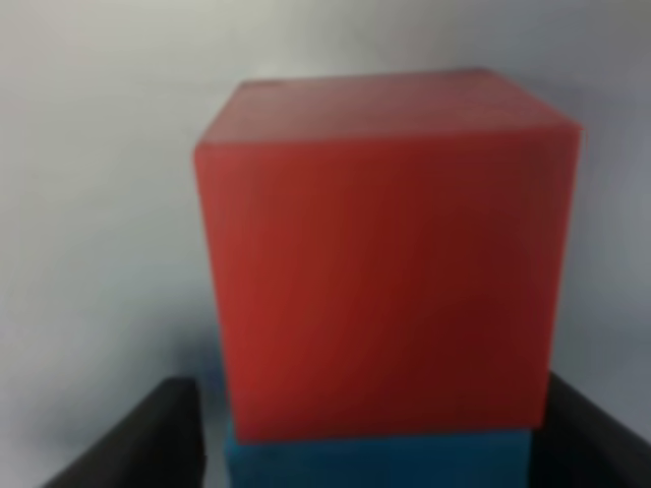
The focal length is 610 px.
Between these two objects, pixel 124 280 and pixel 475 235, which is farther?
pixel 124 280

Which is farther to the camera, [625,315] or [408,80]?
[625,315]

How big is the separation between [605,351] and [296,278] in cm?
8.1

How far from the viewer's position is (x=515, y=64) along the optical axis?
105 millimetres

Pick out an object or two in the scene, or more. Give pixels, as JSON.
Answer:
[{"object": "red cube", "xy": [388, 264]}, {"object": "teal-blue cube", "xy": [375, 463]}]

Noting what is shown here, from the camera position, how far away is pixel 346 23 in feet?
0.331

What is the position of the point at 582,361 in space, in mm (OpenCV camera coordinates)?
(55, 24, 131)

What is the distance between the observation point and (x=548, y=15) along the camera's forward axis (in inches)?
4.04

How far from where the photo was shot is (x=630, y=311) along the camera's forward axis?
126 millimetres

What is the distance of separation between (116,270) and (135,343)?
1.6 cm

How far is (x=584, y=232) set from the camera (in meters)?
0.119

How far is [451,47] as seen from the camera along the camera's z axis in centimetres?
10.4

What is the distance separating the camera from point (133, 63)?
3.99 inches

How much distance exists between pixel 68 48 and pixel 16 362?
0.205 feet

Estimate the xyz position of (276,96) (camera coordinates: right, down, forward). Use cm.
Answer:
(-0.7, -2.3, 9.5)

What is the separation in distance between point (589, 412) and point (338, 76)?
71 mm

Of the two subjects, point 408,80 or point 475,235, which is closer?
point 475,235

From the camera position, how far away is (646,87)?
0.108 metres
